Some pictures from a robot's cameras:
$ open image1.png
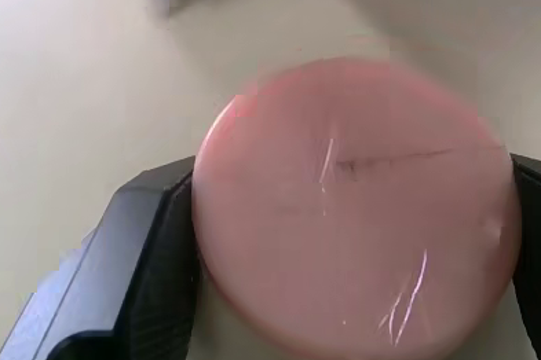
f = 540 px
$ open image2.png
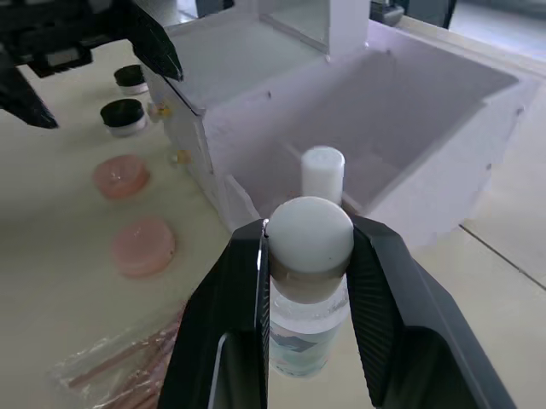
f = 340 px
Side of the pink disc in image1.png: right.
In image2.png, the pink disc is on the left.
